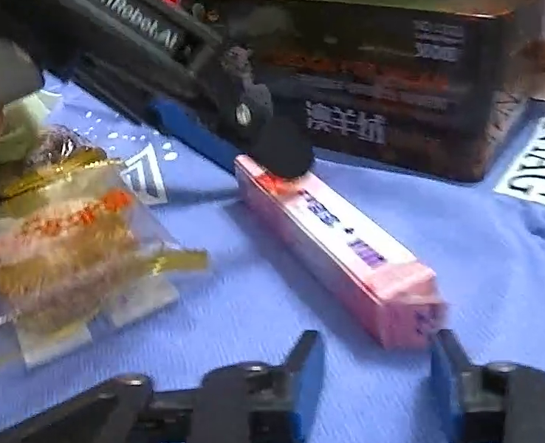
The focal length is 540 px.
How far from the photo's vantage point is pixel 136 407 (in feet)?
0.273

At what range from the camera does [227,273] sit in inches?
8.12

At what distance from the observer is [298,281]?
19.7 cm

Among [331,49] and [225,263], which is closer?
[225,263]

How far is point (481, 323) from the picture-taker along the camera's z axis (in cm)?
16.4

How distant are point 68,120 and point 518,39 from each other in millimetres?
290

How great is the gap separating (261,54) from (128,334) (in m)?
0.179

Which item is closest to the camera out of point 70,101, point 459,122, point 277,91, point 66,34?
point 66,34

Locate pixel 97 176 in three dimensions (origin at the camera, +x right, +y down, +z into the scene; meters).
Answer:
(-0.077, -0.019, 0.231)

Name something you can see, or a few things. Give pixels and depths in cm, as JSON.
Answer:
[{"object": "pink box", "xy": [331, 241], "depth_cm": 17.2}, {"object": "tin", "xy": [390, 71], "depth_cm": 25.3}]

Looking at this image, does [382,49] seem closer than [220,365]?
No

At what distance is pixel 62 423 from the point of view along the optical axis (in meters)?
0.078

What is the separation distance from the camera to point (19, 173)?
24.4 cm

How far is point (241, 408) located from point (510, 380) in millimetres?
47

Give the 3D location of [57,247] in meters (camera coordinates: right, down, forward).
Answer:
(-0.078, 0.009, 0.188)

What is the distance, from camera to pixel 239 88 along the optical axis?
6.84 inches

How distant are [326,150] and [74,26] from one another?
172mm

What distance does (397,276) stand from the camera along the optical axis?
145mm
